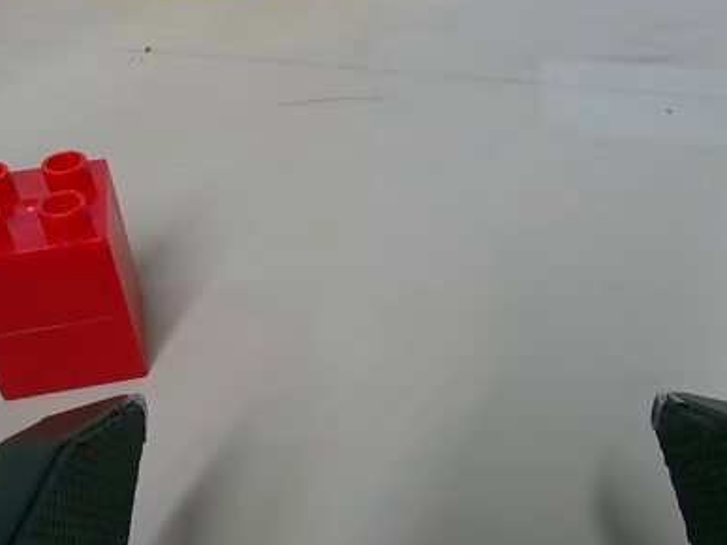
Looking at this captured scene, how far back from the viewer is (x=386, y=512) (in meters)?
0.121

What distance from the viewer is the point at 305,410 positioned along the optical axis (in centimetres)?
14.0

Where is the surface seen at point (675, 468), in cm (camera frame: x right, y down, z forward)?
(4.0, 2.5, 9.7)

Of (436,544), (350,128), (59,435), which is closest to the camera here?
(59,435)

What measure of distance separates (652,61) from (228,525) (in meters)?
0.217

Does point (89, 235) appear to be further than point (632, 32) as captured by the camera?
No

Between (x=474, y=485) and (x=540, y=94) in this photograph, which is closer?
(x=474, y=485)

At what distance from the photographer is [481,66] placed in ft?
0.848

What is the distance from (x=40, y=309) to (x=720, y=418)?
10.9 centimetres

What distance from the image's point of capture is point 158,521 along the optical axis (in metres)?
0.120

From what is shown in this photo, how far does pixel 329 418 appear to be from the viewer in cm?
13.8

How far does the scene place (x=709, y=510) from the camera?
0.088 metres

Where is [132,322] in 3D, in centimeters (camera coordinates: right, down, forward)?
(-4.3, 0.9, 13.6)

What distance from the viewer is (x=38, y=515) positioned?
0.064 m

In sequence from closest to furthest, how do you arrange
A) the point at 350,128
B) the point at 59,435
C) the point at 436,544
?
the point at 59,435
the point at 436,544
the point at 350,128

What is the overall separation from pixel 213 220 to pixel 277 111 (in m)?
0.061

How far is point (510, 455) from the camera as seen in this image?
130 millimetres

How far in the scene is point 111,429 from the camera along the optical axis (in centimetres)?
8.6

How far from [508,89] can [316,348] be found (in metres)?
0.131

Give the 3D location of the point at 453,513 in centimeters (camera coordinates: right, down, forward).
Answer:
(1.5, 4.0, 12.1)

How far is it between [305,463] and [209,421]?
0.069 ft

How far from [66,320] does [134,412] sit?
0.048 m

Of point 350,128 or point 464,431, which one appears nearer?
point 464,431
